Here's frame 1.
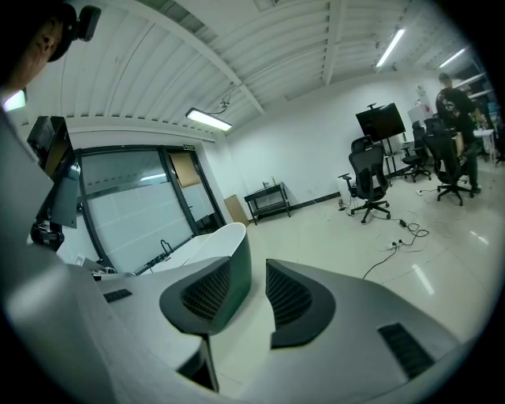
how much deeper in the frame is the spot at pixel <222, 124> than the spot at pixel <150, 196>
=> 0.42 meters
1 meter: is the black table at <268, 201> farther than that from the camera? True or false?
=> true
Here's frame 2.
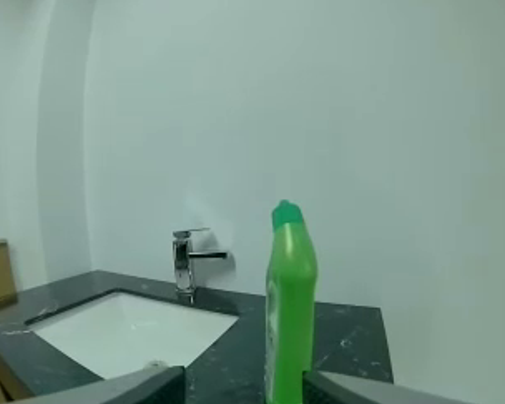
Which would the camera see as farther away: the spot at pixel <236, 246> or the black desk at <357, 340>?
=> the spot at pixel <236, 246>
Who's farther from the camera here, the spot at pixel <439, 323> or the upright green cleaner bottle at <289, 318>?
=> the spot at pixel <439, 323>
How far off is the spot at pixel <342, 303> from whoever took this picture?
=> 0.54 meters
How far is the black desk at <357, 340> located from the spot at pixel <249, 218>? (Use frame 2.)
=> 0.38 meters
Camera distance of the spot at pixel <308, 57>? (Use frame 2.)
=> 0.58 meters
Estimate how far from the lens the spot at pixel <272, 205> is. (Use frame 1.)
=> 3.04 meters
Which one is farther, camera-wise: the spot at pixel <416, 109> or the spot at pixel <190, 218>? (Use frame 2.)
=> the spot at pixel <190, 218>
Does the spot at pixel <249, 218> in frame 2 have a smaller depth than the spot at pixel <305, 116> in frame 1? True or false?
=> true
